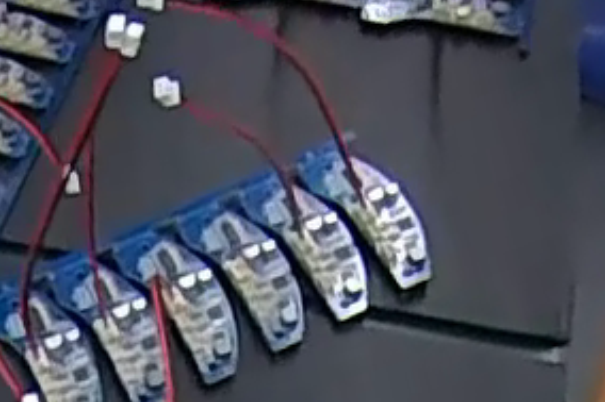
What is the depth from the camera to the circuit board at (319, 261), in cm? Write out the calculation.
Edge pixels: (282, 186), (364, 312)
True size parallel to the image plane ≈ 5.6 cm
Size in the image = √((364 − 282)² + (312 − 186)²) = 150 px
Focal length ≈ 1270 px
Depth = focal length × true size ÷ size in the image = 1270 × 5.6 ÷ 150 = 47.4 cm
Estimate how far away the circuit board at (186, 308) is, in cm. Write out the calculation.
Edge pixels: (158, 237), (234, 374)
True size parallel to the image plane ≈ 5.6 cm
Size in the image = √((234 − 158)² + (374 − 237)²) = 157 px
Depth = focal length × true size ÷ size in the image = 1270 × 5.6 ÷ 157 = 45.3 cm
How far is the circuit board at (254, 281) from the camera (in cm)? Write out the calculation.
Edge pixels: (223, 212), (300, 343)
True size parallel to the image plane ≈ 5.5 cm
Size in the image = √((300 − 223)² + (343 − 212)²) = 152 px
Depth = focal length × true size ÷ size in the image = 1270 × 5.5 ÷ 152 = 46.0 cm
